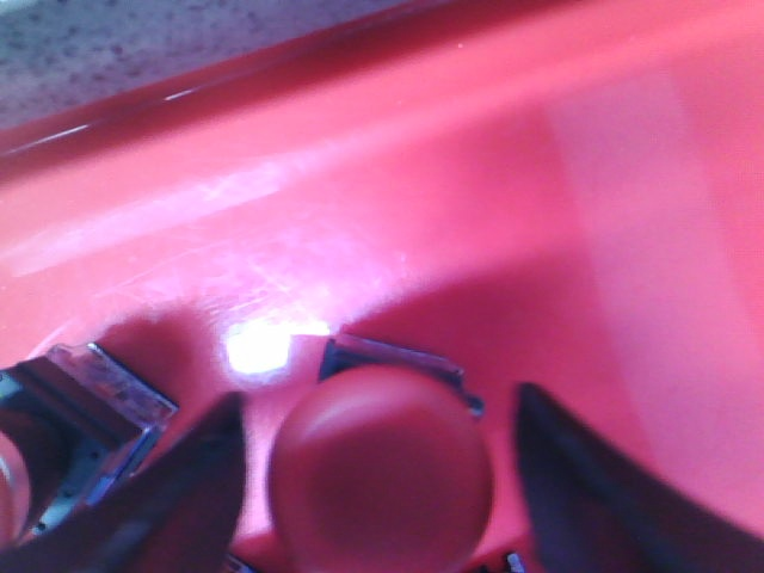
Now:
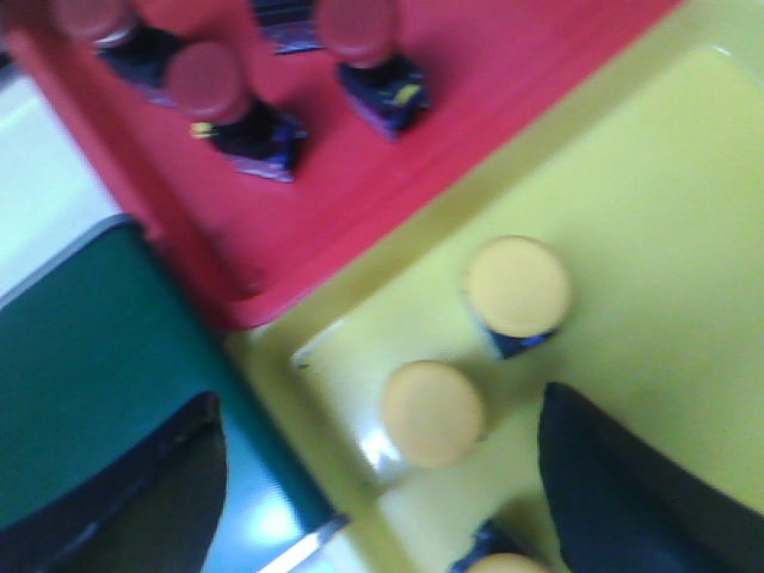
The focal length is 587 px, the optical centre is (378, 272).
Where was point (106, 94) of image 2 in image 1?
out of view
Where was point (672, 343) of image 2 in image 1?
out of view
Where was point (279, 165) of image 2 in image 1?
out of view
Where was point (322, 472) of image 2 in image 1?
out of view
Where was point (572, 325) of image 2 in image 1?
out of view
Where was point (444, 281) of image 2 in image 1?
out of view
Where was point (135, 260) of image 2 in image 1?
out of view
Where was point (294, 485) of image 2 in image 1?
out of view
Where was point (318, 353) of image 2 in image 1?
out of view
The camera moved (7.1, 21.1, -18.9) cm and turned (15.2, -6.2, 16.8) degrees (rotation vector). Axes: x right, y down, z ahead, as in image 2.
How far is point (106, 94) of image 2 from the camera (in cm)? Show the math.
In image 1: out of view, so can't triangulate
Estimated depth: about 34.8 cm
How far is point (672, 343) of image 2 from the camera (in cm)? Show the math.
In image 1: out of view, so can't triangulate
Estimated depth: about 27.4 cm
